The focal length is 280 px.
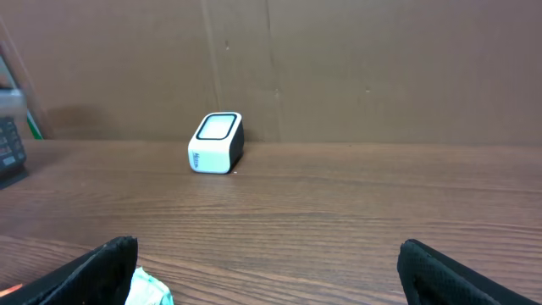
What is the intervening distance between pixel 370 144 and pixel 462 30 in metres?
0.256

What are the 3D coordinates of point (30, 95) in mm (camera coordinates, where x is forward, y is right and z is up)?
(828, -723, 171)

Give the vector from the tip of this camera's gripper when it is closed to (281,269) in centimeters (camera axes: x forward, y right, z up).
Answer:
(22.2, 1.5, -10.2)

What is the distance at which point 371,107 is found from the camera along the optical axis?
56.3 cm

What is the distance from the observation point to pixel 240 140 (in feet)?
1.891

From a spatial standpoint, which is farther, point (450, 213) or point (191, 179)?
point (191, 179)

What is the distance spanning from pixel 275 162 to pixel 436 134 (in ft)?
1.080

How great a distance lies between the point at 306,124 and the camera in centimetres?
62.0

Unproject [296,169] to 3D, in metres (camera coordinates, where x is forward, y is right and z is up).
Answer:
(0.524, 0.054, -0.035)

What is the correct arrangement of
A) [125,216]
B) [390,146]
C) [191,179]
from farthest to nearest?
[390,146]
[191,179]
[125,216]

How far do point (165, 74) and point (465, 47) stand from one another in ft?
2.048

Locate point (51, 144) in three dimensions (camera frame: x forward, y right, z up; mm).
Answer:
(822, -656, 21)

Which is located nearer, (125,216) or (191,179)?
(125,216)

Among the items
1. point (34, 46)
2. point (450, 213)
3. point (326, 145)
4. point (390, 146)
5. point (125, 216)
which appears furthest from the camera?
point (34, 46)

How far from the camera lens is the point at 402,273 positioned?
9.3 centimetres

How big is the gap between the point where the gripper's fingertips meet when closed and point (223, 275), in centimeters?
25.2

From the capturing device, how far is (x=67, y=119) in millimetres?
826

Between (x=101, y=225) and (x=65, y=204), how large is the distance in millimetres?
130

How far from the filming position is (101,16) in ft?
2.124

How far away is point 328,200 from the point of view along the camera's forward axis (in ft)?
1.400

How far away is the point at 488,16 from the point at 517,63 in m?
0.096

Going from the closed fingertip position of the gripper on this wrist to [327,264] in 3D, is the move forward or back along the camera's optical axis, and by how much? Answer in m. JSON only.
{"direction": "forward", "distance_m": 0.221}

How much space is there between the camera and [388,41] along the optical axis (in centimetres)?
50.4

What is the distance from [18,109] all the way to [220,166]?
0.310 m

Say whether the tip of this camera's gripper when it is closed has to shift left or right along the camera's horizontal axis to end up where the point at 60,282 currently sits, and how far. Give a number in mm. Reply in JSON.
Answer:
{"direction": "left", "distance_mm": 48}

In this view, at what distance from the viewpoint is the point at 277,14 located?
1.764 feet

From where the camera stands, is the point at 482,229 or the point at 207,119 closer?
the point at 482,229
